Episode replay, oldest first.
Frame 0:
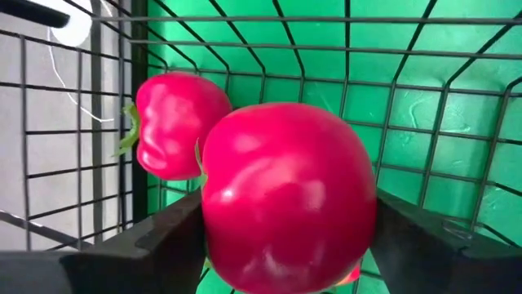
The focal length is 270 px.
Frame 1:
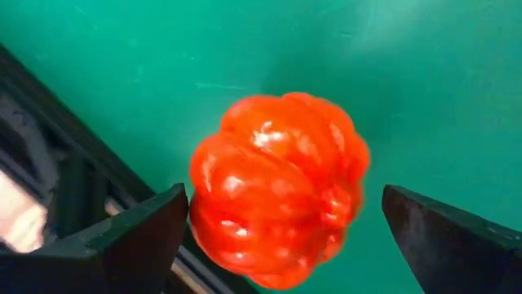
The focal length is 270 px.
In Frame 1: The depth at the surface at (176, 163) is nineteen centimetres.
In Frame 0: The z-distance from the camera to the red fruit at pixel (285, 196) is seven centimetres.
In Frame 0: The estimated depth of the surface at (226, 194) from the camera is eight centimetres.
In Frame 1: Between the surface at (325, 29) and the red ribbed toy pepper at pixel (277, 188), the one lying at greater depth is the surface at (325, 29).
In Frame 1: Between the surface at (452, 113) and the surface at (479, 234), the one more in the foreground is the surface at (479, 234).
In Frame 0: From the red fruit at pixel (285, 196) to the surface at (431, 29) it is fifteen centimetres.
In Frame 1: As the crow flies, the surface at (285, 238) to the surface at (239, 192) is two centimetres.
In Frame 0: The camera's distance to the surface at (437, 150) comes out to sixteen centimetres.
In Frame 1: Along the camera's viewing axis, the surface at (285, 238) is nine centimetres out.
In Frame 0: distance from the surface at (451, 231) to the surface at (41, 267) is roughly eight centimetres
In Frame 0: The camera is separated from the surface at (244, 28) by nineteen centimetres.
